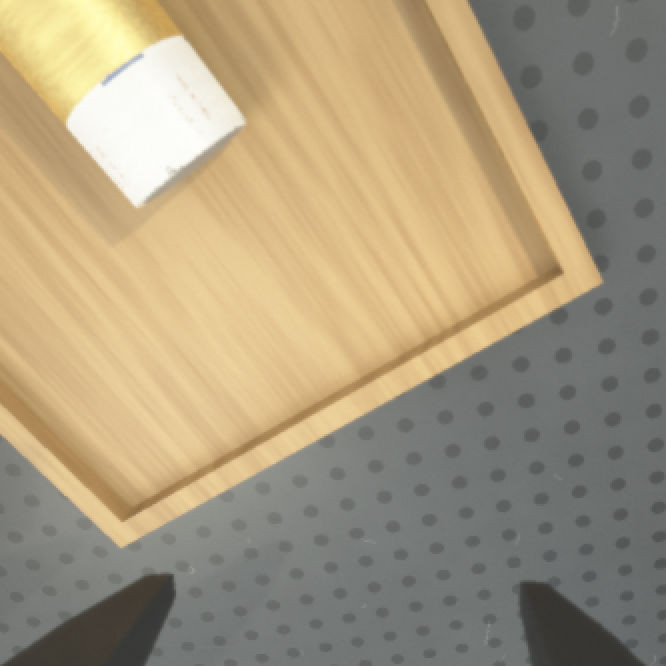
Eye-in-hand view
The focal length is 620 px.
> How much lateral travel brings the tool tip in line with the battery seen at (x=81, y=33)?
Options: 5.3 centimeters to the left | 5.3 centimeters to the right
5.3 centimeters to the left
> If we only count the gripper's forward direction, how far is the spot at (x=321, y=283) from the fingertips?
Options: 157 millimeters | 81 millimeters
81 millimeters
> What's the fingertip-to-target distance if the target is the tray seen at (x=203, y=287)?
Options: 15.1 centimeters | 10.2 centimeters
10.2 centimeters
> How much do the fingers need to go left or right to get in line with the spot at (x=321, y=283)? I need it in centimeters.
1.4 centimeters to the left
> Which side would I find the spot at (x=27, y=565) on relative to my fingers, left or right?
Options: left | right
left
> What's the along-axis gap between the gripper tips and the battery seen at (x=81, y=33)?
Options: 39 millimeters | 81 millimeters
39 millimeters
